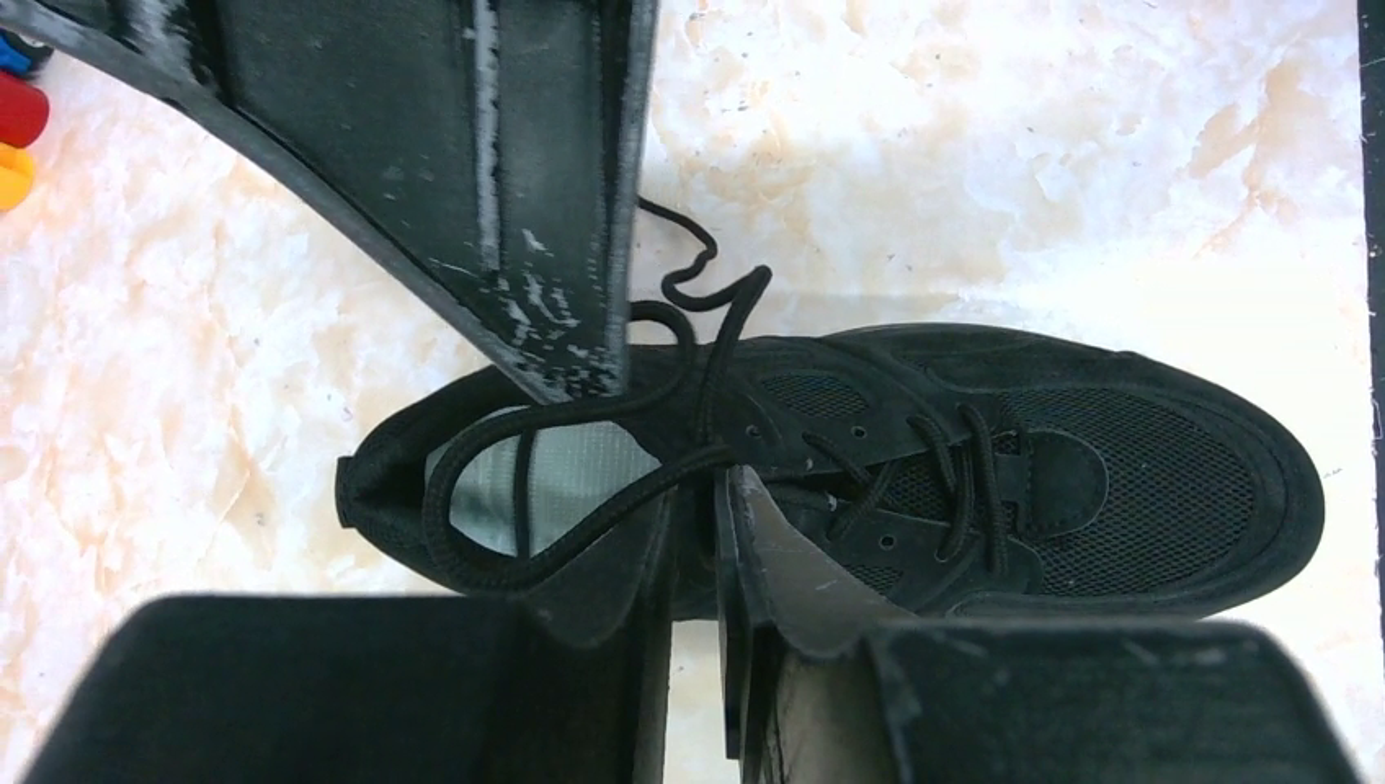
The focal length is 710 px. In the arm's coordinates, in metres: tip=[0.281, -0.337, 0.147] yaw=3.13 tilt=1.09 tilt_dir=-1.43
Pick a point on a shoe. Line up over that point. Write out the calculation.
Shoe: at (1021, 474)
Where the gripper would land: (802, 506)
Offset right in the picture ~ 0.070 m
Offset up in the picture ~ 0.005 m
Picture right, in the arm's axes = (cos(yaw), sin(yaw)) = (cos(3.13), sin(3.13)) = (-1.000, 0.012)
Picture up, in the arm's axes = (-sin(yaw), cos(yaw)) = (-0.012, -1.000)
Move = offset right * picture right + offset up * picture up = 0.070 * (-1.000, 0.012) + 0.005 * (-0.012, -1.000) = (-0.070, -0.004) m
New position = tip + move = (0.281, -0.337) + (-0.070, -0.004) = (0.211, -0.341) m
Length of the move = sqrt((-0.070)**2 + (-0.004)**2) = 0.070 m
Lined up already (within 0.02 m)? 0.070 >= 0.02, so no
